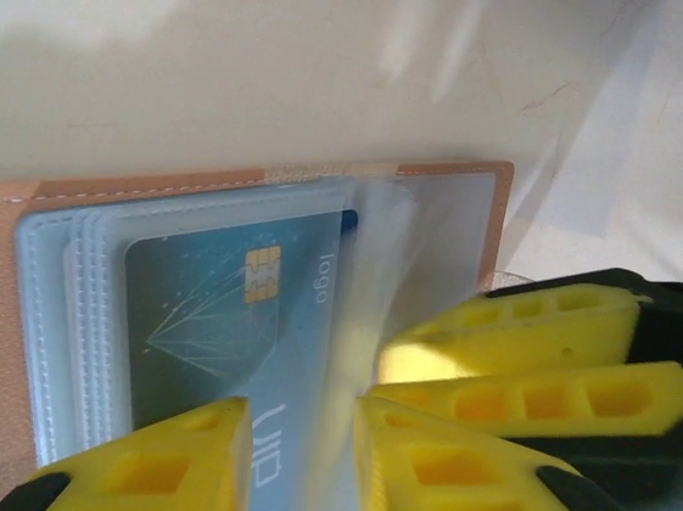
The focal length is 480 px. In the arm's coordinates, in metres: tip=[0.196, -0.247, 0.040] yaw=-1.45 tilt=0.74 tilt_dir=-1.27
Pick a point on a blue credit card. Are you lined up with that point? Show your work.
Blue credit card: at (229, 303)
Spot straight below the gripper: (261, 390)
Error right in the picture ~ -0.006 m
Error up in the picture ~ 0.023 m
Picture right, in the arm's axes = (cos(yaw), sin(yaw)) = (cos(-1.45), sin(-1.45)) = (0.121, -0.993)
Picture up, in the arm's axes = (-sin(yaw), cos(yaw)) = (0.993, 0.121)
Move = error right * picture right + error up * picture up = -0.006 * (0.121, -0.993) + 0.023 * (0.993, 0.121) = (0.022, 0.009) m
New position = tip + move = (0.196, -0.247) + (0.022, 0.009) = (0.218, -0.238) m
Length of the move = sqrt(0.022**2 + 0.009**2) = 0.024 m
Lined up (within 0.02 m)? 0.024 >= 0.02, so no
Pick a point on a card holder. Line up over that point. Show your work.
Card holder: at (38, 389)
Spot straight below the gripper: (261, 390)
Error right in the picture ~ -0.040 m
Error up in the picture ~ 0.017 m
Picture right, in the arm's axes = (cos(yaw), sin(yaw)) = (cos(-1.45), sin(-1.45)) = (0.121, -0.993)
Picture up, in the arm's axes = (-sin(yaw), cos(yaw)) = (0.993, 0.121)
Move = error right * picture right + error up * picture up = -0.040 * (0.121, -0.993) + 0.017 * (0.993, 0.121) = (0.012, 0.042) m
New position = tip + move = (0.196, -0.247) + (0.012, 0.042) = (0.208, -0.205) m
Length of the move = sqrt(0.012**2 + 0.042**2) = 0.044 m
Lined up before the move (within 0.02 m)? 0.044 >= 0.02, so no
